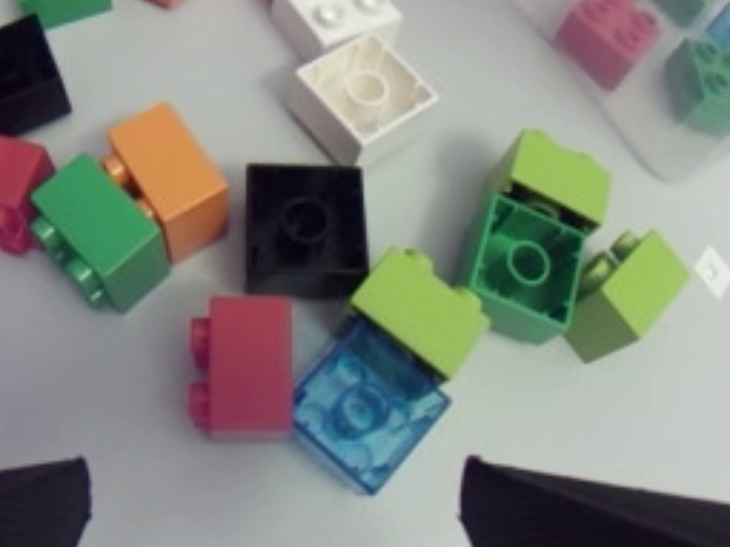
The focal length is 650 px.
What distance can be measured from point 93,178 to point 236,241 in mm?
49

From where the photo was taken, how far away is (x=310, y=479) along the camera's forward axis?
16.9cm

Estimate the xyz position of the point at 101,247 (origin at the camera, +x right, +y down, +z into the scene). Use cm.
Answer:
(-6.3, -0.7, 14.8)

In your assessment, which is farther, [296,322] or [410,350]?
[296,322]

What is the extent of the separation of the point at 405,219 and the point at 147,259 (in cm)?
8.1

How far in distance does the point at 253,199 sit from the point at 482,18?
13.0cm

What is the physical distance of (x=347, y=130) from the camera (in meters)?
0.18

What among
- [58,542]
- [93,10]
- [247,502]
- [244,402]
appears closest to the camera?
[58,542]

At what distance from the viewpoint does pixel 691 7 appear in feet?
0.60

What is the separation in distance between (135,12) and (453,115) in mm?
118

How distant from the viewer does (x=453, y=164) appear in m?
0.21

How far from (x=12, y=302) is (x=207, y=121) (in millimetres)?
83

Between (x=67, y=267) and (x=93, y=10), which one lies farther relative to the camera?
(x=93, y=10)

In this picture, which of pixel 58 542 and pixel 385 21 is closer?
pixel 58 542

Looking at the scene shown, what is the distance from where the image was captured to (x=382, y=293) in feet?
0.52

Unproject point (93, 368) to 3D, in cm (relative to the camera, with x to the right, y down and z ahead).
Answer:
(-7.4, 2.6, 16.7)

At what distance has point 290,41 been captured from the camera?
216 millimetres

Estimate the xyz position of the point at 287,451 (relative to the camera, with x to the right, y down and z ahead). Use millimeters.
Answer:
(-20, 48, 171)

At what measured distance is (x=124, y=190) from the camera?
0.16 meters

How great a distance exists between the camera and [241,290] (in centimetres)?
18.4

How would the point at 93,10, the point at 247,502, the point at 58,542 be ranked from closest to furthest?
1. the point at 58,542
2. the point at 247,502
3. the point at 93,10

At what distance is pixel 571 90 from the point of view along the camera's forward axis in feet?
0.78

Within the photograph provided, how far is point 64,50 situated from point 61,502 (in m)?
0.17
